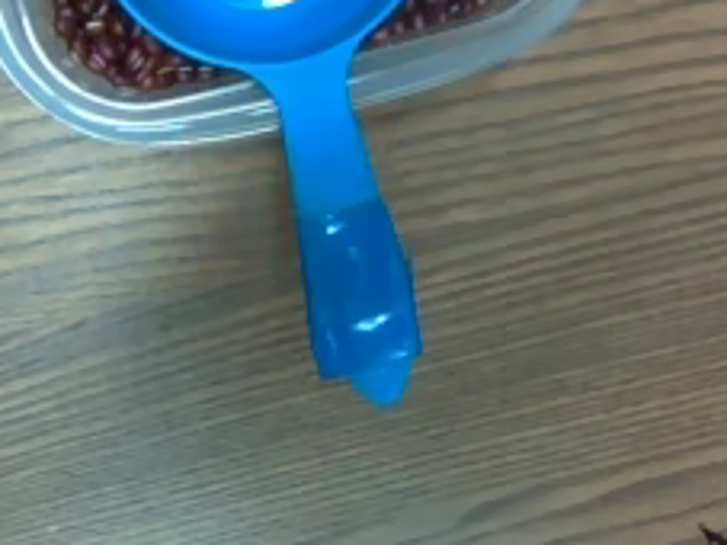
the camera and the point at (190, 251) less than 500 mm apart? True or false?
True.
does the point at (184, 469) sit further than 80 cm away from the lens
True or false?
False.
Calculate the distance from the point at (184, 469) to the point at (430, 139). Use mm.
136 mm.
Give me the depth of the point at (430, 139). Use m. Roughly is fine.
0.34 m.
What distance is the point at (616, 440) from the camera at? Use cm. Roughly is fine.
37 cm.
